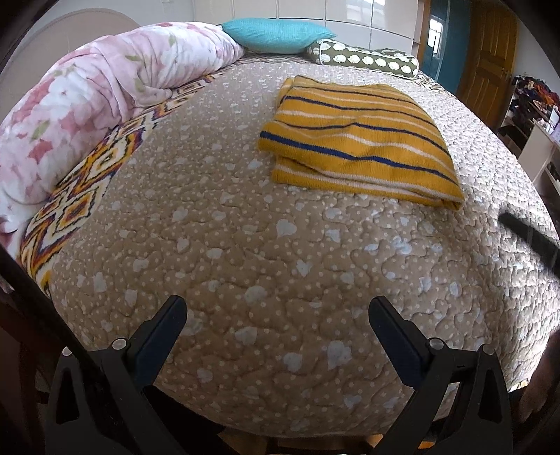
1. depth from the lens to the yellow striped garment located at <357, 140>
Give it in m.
0.173 m
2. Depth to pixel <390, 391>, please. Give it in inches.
3.8 in
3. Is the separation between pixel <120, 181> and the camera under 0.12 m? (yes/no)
no
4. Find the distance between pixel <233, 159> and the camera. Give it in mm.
228 mm
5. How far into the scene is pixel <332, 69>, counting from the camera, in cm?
49.3 cm
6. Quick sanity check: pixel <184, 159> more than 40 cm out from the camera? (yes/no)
no
